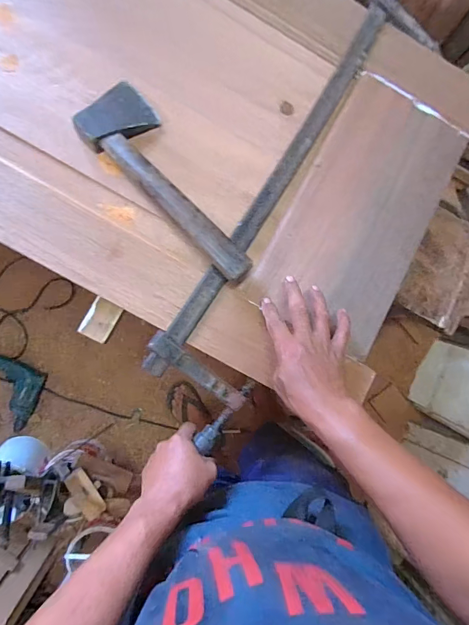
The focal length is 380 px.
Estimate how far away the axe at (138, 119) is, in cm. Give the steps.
Edge pixels: (90, 103), (251, 264)
Actual size ≈ 31.3 cm
Size in the image = √((251 - 90)² + (264 - 103)²) = 228 px
Depth = focal length × actual size / size in the image = 380 × 31.3 / 228 = 52.2 cm
